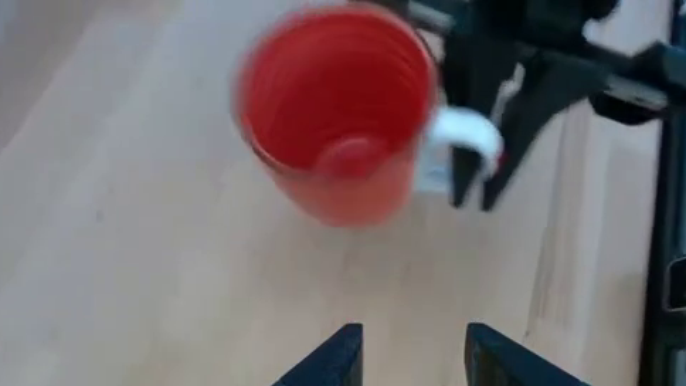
the red mug located at x=336, y=115 offset from the fingertips along pointing direction (mm): 144
the red mug located at x=336, y=115 sideways correction (mm; count right as positive): -27
up-down alignment to the red mug located at x=336, y=115, tool frame (mm; count down as positive): -45
